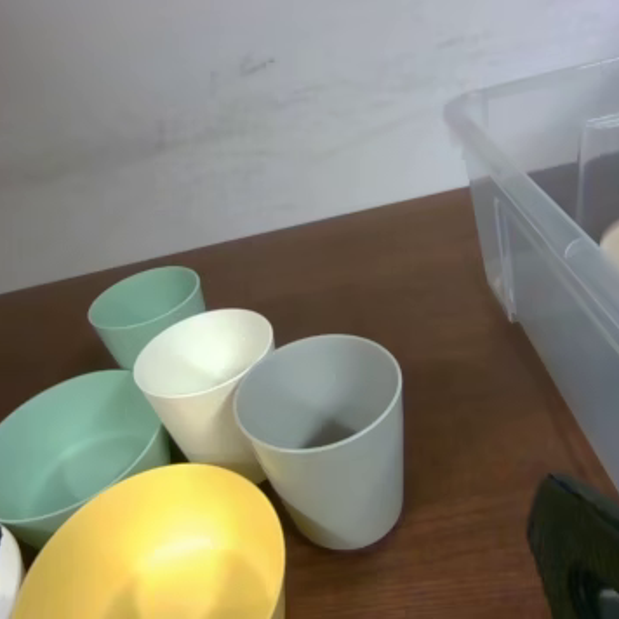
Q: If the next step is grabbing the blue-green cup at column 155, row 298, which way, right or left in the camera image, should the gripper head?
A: Left
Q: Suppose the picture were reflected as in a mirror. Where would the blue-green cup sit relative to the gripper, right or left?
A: Right
